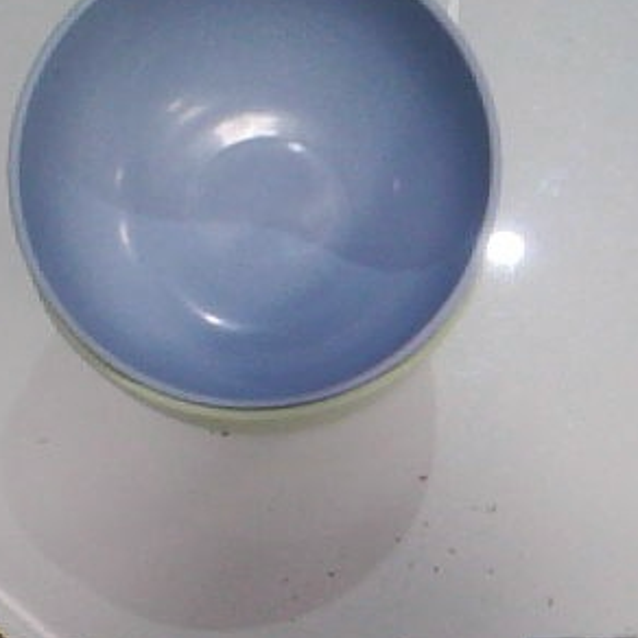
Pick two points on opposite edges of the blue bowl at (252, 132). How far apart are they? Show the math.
Actual size ≈ 13.3 cm
Edges: (9, 172), (492, 172)
Size in the image = 492 - 9 = 483 px
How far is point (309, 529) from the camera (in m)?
0.333
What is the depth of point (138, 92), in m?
0.327
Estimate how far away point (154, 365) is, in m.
0.305
